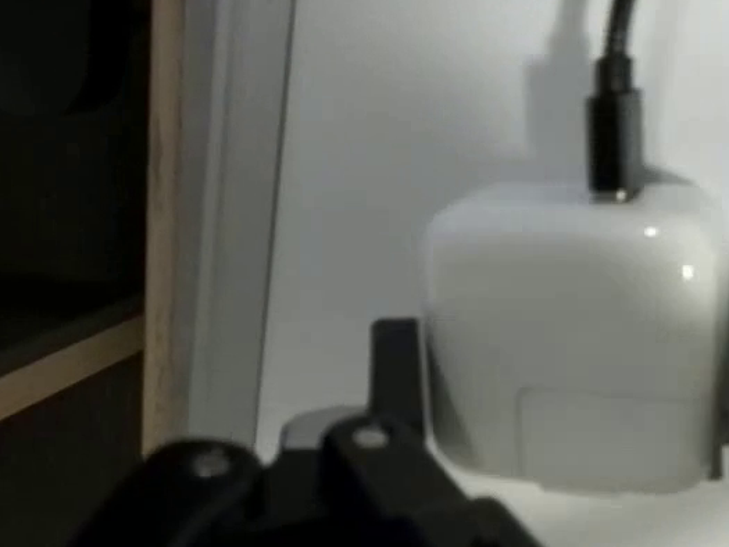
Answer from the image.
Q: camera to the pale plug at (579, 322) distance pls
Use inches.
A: 6.1 inches
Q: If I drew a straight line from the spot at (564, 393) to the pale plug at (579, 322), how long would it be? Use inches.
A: 0.5 inches
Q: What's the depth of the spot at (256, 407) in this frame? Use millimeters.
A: 228 millimeters
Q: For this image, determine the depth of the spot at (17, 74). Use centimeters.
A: 26.4 centimeters
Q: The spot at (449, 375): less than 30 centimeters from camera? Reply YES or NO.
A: YES
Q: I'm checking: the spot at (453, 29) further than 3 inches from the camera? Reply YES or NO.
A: YES
